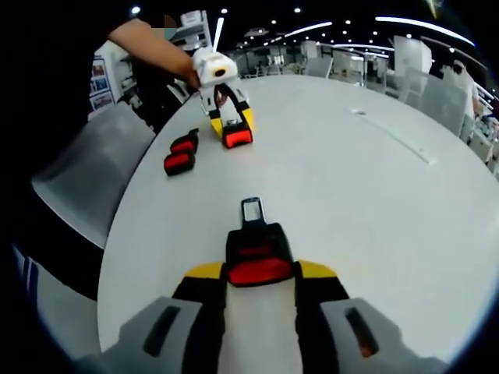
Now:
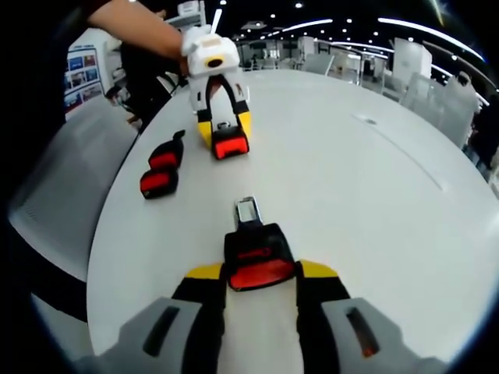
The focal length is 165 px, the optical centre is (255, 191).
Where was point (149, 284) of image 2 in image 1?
[167, 232]
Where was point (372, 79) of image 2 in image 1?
[376, 79]
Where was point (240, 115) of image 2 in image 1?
[244, 112]
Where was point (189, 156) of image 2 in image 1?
[203, 145]
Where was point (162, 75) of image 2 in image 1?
[172, 83]
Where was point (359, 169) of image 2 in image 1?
[343, 147]
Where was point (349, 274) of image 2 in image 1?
[331, 216]
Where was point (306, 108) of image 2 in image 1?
[302, 106]
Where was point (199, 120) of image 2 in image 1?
[211, 117]
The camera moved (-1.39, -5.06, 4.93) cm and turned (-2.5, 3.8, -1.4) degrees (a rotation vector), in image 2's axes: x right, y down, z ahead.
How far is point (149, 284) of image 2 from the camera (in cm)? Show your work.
Same point in image 1: (167, 232)
Lens distortion: too large to triangulate
Depth by eye ~ 11.5 cm
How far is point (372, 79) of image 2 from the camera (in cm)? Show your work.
Same point in image 1: (376, 79)
Lens distortion: too large to triangulate
Depth by eye ~ 362.1 cm
